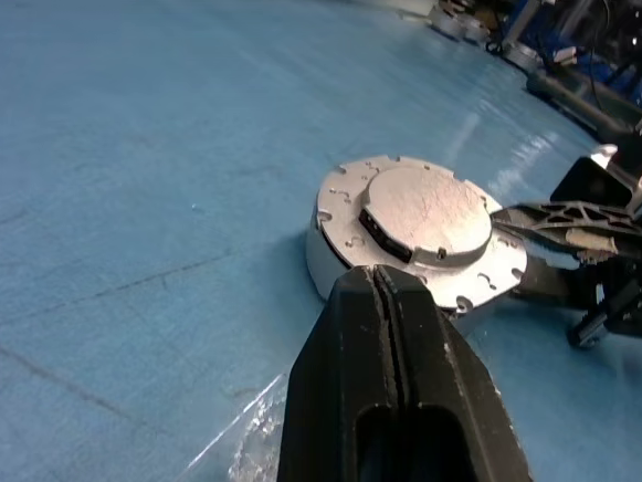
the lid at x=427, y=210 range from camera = 18 cm
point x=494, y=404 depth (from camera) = 6 cm
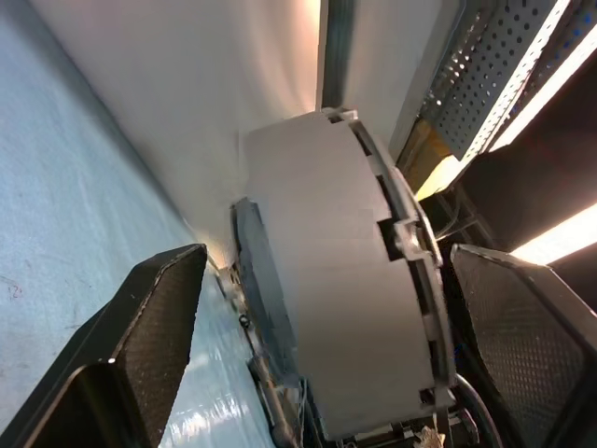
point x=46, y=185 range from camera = 29 cm
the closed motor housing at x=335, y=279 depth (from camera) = 8 cm
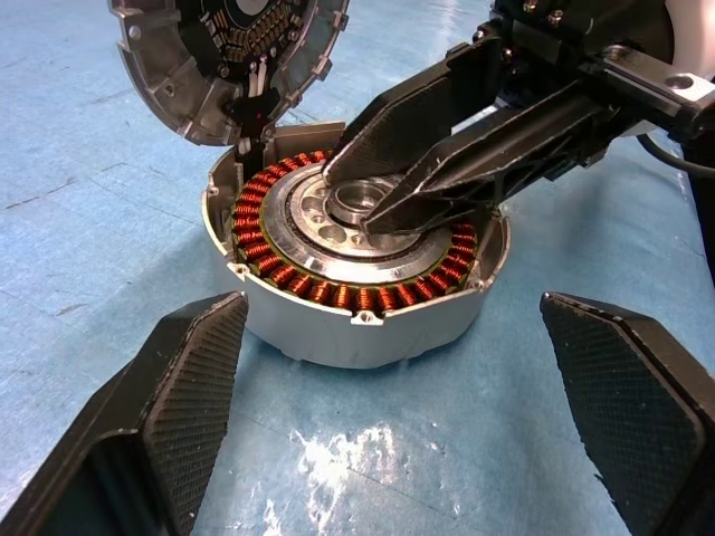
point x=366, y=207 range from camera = 13 cm
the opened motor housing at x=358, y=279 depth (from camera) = 12 cm
